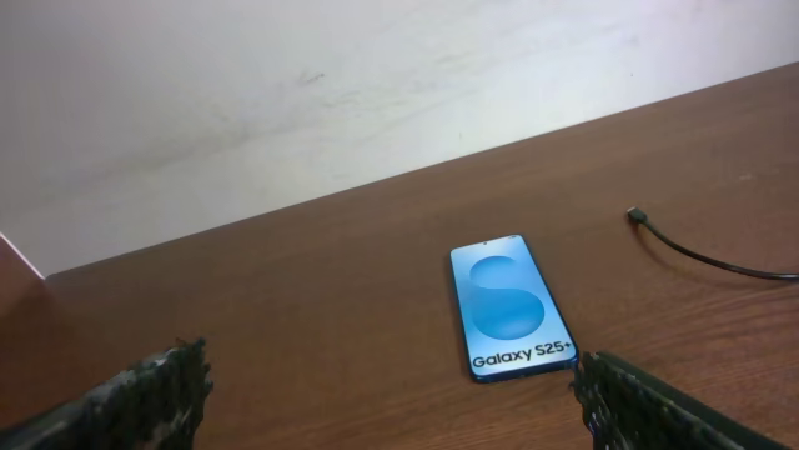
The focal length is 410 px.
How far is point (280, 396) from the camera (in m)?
0.317
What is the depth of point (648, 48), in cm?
57.1
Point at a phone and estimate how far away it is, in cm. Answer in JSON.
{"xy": [517, 336], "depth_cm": 29.7}
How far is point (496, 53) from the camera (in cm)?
55.6
